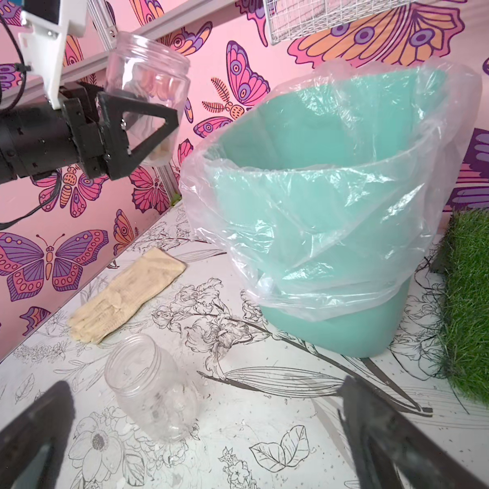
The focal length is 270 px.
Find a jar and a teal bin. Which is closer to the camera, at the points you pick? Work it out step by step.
Jar: at (157, 396), depth ~ 29.8 cm
Teal bin: at (317, 187), depth ~ 20.7 cm
Compare the depths: 20.7 < 29.8
Answer: teal bin
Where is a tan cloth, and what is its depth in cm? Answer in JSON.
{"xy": [100, 316], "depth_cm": 55.0}
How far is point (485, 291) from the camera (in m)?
0.33
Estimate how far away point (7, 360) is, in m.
0.56
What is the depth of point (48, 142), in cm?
23.8
